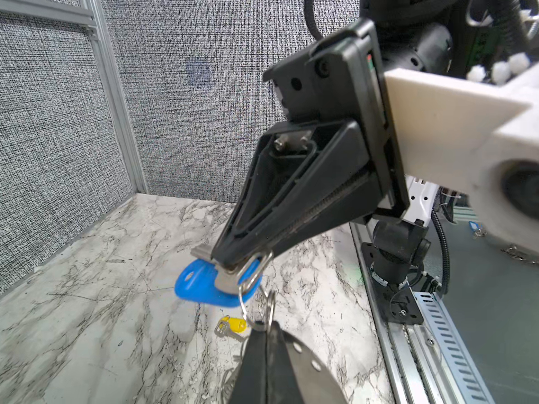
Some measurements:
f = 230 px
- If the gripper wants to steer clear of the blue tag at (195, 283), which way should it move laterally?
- right
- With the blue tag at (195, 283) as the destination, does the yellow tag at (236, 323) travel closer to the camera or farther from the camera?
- closer
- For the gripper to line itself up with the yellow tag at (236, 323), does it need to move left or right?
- left
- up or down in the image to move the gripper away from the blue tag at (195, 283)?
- down
